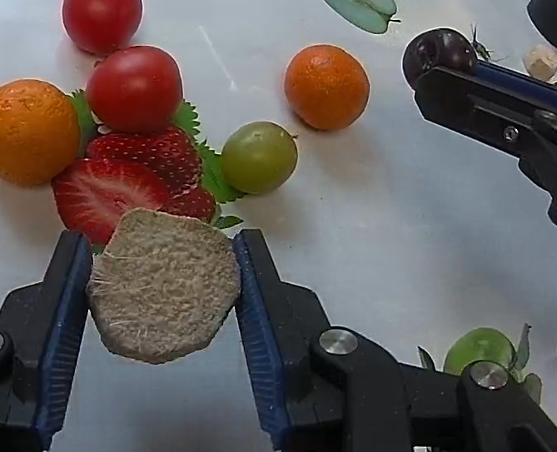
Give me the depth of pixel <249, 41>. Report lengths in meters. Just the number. 0.23
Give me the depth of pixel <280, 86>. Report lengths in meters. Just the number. 0.22
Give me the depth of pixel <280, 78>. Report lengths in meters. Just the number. 0.22
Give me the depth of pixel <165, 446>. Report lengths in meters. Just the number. 0.14
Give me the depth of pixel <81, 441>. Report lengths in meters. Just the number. 0.13
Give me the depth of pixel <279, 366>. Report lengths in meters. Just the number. 0.08
